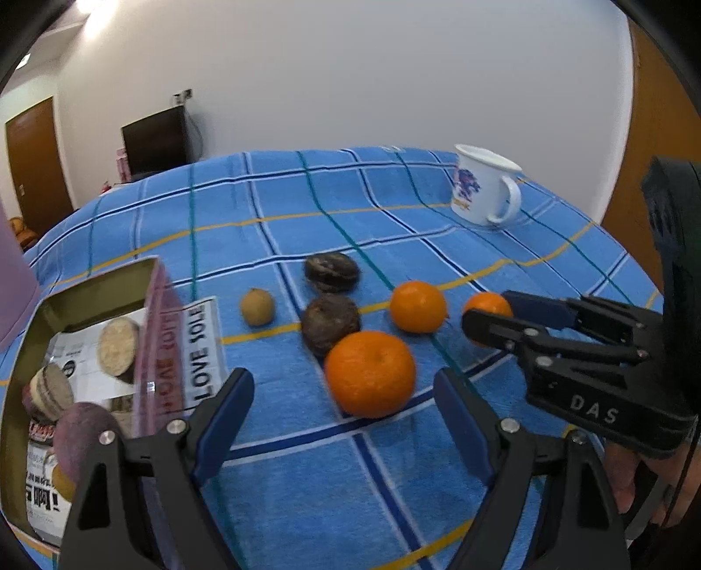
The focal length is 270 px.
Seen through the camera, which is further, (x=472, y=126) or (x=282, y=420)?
(x=472, y=126)

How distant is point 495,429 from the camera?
67mm

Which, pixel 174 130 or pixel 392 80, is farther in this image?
pixel 174 130

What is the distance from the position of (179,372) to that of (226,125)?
1.613m

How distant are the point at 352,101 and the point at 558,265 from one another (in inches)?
45.75

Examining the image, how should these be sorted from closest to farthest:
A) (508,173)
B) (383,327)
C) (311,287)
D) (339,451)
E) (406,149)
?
(339,451) < (383,327) < (311,287) < (508,173) < (406,149)

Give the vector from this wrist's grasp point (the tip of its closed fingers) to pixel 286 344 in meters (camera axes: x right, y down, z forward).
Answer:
(-0.036, -0.006, 0.039)

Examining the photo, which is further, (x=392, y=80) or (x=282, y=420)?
(x=392, y=80)

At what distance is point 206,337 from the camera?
16.8 centimetres

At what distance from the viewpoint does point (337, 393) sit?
0.403ft

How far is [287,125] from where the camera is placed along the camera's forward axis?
1148 millimetres

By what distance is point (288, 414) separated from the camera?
0.133m

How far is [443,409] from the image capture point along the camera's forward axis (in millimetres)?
98

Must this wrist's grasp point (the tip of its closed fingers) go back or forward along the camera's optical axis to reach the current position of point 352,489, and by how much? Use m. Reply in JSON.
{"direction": "back", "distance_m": 0.026}

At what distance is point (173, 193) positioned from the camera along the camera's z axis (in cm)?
27.3

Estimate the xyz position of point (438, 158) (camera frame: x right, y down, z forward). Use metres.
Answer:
(0.163, -0.240, 0.391)

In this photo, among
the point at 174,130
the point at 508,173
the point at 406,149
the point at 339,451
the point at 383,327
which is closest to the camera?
the point at 339,451

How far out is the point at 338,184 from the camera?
0.332m

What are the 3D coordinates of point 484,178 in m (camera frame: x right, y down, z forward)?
(0.178, -0.153, 0.279)

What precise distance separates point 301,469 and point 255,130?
5.120 feet

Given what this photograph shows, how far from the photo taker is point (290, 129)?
1162 mm

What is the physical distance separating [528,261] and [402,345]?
243 millimetres

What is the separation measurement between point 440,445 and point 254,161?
0.367 metres

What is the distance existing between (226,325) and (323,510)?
13.5 centimetres

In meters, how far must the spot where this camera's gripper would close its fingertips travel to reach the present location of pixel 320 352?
0.029

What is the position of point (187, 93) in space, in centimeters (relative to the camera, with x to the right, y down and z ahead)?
(-97.6, -129.3, 108.6)

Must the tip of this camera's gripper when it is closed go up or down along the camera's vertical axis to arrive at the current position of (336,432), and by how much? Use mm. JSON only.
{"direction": "down", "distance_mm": 34}
